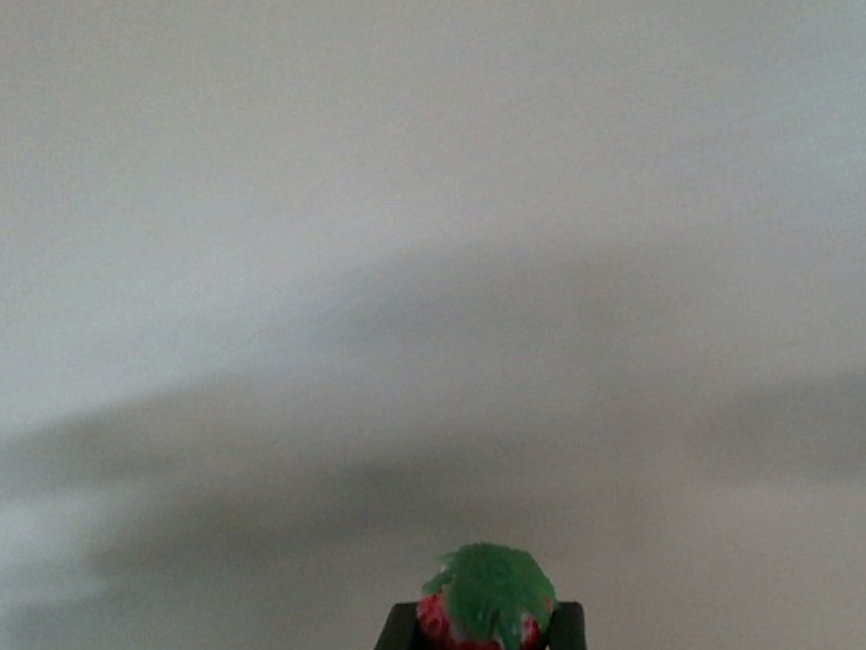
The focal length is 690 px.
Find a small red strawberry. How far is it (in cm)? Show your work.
Pixel: (485, 608)
Edge pixels: (426, 635), (557, 602)
Size in pixels = √((557 − 426)² + (635 − 602)²) = 135 px
Physical size ≈ 2.9 cm
Distance from the camera = focal length × physical size / size in pixels = 690 × 2.9 / 135 = 14.8 cm
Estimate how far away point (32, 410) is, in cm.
33.0
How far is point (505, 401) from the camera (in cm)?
27.2
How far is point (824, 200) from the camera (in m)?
0.228
